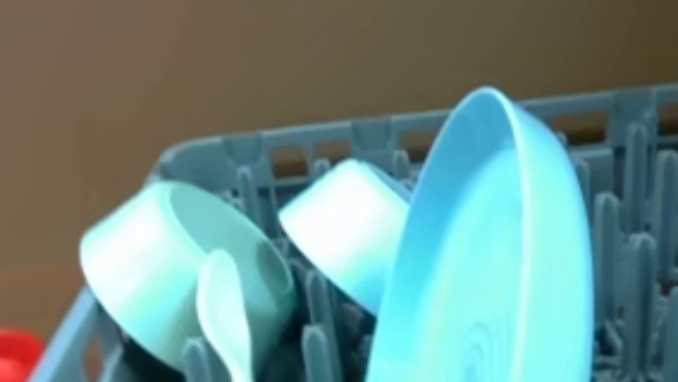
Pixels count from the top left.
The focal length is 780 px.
Which is the far one, the spot at (457,82) or the spot at (165,239)? Answer in a sentence.
My answer is the spot at (457,82).
I'm checking: the spot at (5,380) further than 70 centimeters from the camera?
no
Report the depth value at the spot at (521,330). Tell me briefly.
Maybe 16.0 centimeters.
Tell me how far it is between the spot at (521,330) and the spot at (51,192). Tell me briefly.
About 53.5 centimeters.
Answer this for the image: the spot at (640,208) closer to the camera than the spot at (51,192)?
yes
Tell me the distance from the viewpoint to the spot at (304,153). Answer in a sentence.
I'd estimate 57.1 centimeters.
How much distance lies between the spot at (457,82) and the spot at (304,153), point to point? Tell me briefly.
12.8 centimeters or so.
